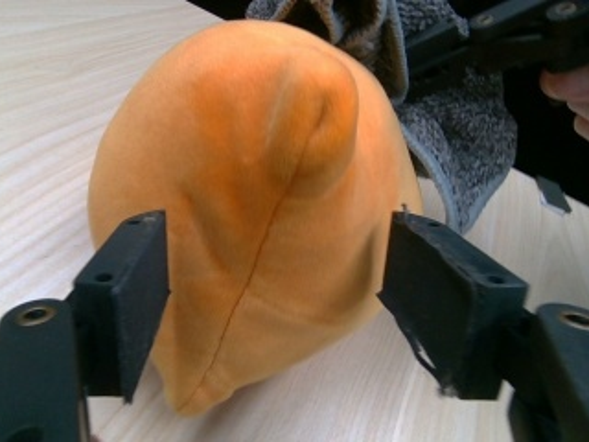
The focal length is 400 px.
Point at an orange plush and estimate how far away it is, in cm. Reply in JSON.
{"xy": [253, 144], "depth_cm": 9.6}
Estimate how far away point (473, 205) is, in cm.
17.0
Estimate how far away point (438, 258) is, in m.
0.078
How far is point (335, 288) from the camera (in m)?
0.103
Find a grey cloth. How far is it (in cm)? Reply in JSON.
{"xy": [459, 124], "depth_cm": 16.5}
